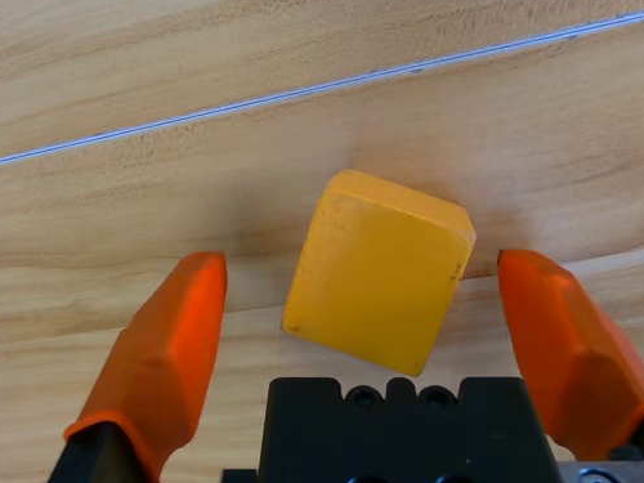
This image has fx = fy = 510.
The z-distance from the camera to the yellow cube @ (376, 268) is 12.2 cm.
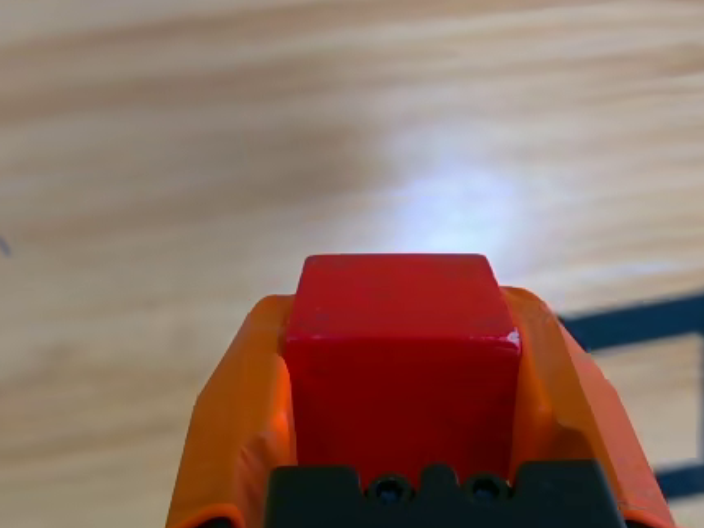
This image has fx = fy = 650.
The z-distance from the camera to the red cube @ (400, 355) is 10.9 cm.
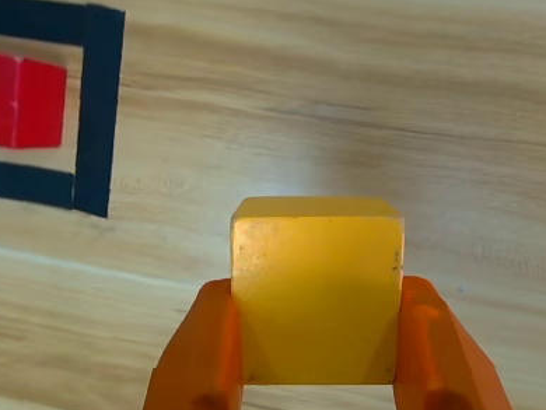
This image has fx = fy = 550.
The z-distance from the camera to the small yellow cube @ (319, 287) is 12.9 cm.
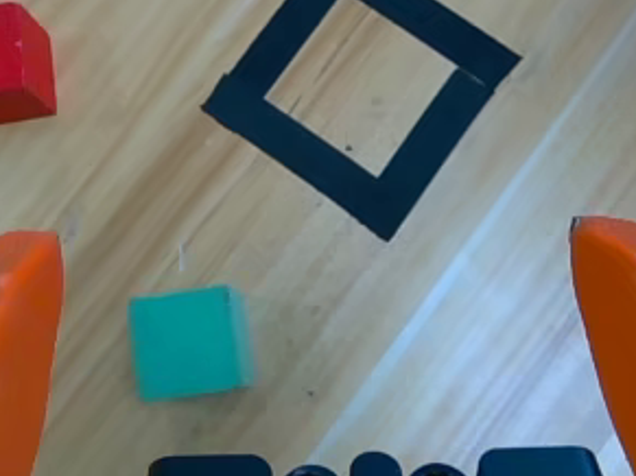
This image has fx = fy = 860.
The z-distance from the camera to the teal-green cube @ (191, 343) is 33.0 cm.
